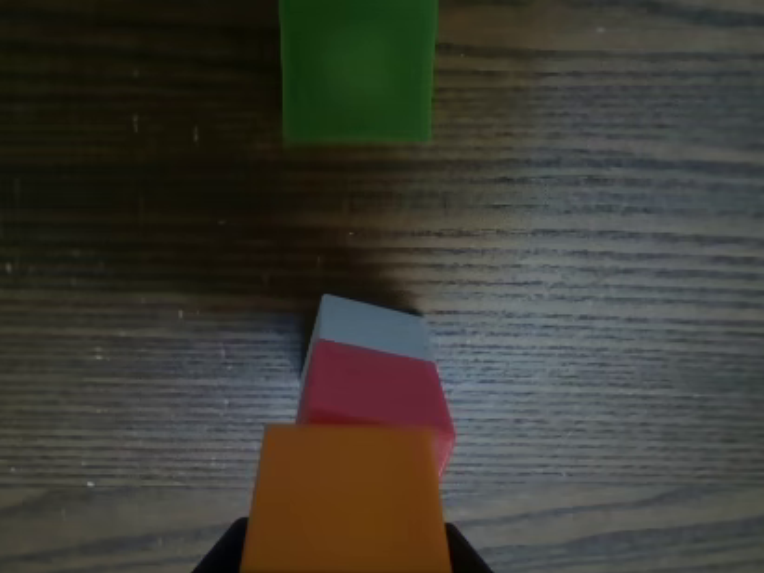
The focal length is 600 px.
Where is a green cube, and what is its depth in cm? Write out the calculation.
Pixel: (355, 43)
Opposite edges: (283, 71), (432, 71)
Size in the image = 432 - 283 = 149 px
Physical size ~ 2.6 cm
Depth = focal length * physical size / size in the image = 600 * 2.6 / 149 = 10.5 cm
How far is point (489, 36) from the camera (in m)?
0.122
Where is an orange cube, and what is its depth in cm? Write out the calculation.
Pixel: (346, 570)
Opposite edges: (244, 546), (447, 546)
Size in the image = 447 - 244 = 203 px
Physical size ~ 2.6 cm
Depth = focal length * physical size / size in the image = 600 * 2.6 / 203 = 7.7 cm
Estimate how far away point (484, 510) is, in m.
0.172
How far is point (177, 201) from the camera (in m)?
0.136
